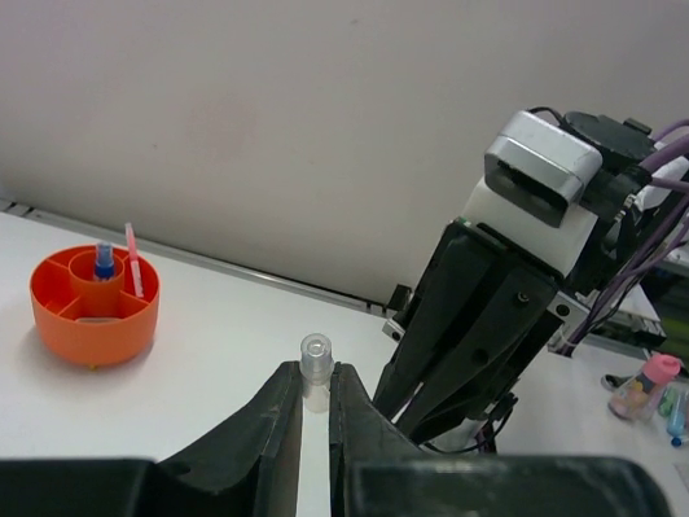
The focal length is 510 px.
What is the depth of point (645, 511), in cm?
3.3
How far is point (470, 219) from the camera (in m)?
0.250
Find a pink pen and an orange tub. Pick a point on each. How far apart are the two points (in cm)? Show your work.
Pink pen: at (128, 227), depth: about 66.7 cm
Orange tub: at (93, 323), depth: about 62.6 cm
Difference across the image: about 12.9 cm
Depth difference = 66.7 - 62.6 = 4.1 cm
Distance = sqrt(difference across the image^2 + depth difference^2) = sqrt(12.9^2 + 4.1^2) = 13.5 cm
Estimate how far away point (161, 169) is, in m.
0.832
